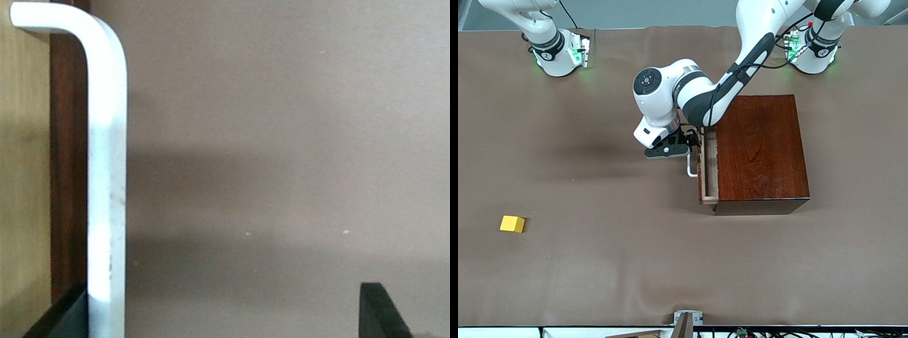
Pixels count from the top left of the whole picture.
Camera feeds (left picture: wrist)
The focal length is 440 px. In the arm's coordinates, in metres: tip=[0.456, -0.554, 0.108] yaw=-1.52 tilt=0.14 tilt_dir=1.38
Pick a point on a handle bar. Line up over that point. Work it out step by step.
Handle bar: at (107, 207)
Spot straight below the gripper: (267, 231)
Error right in the image: about -0.028 m
Error up in the image: about 0.045 m
Image right, in the arm's axes = (cos(yaw), sin(yaw)) = (cos(-1.52), sin(-1.52)) = (0.051, -0.999)
Image up, in the arm's axes = (-sin(yaw), cos(yaw)) = (0.999, 0.051)
Move = error right * image right + error up * image up = -0.028 * (0.051, -0.999) + 0.045 * (0.999, 0.051) = (0.044, 0.030) m
Target = tip + move = (0.456, -0.554) + (0.044, 0.030) = (0.500, -0.524) m
Distance to move = sqrt(0.044^2 + 0.030^2) = 0.053 m
Lined up already (within 0.02 m)? 0.053 >= 0.02, so no
